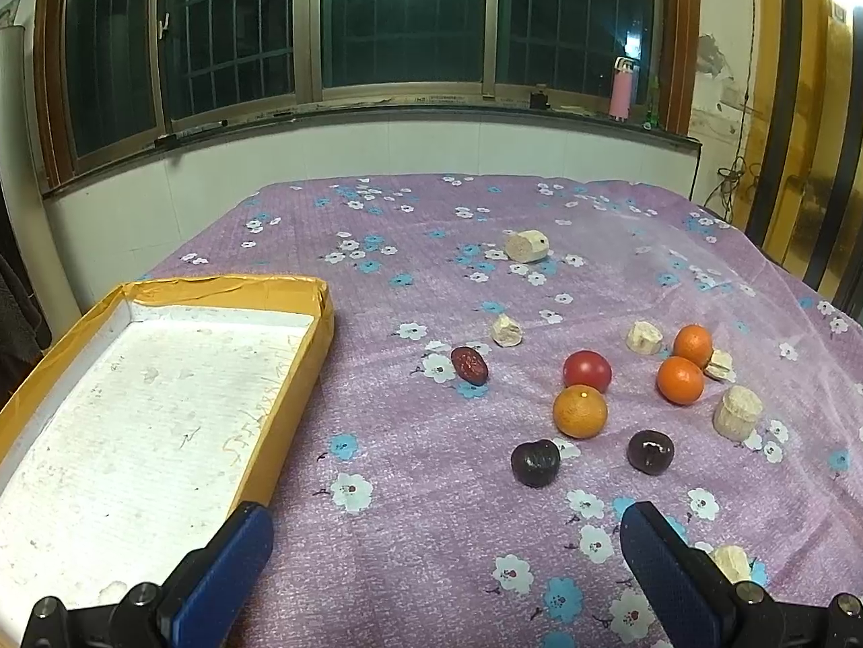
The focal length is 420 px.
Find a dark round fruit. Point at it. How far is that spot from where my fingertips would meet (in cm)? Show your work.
Where the fingertips would meet: at (447, 491), depth ≈ 13.1 cm
Dark round fruit: at (468, 364), depth ≈ 26.2 cm
Ahead = object depth - fingertip depth = 26.2 - 13.1 = 13.1 cm
Right of the fingertips ≈ 1.4 cm
Down from the fingertips ≈ -4.7 cm
Straight-line distance = √(ahead² + right² + down²) = √(13.1² + 1.4² + (-4.7)²) = 14.0 cm
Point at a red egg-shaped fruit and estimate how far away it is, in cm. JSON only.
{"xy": [584, 367], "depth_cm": 24.8}
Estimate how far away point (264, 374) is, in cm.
26.6
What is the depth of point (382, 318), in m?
0.322
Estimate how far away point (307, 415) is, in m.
0.241
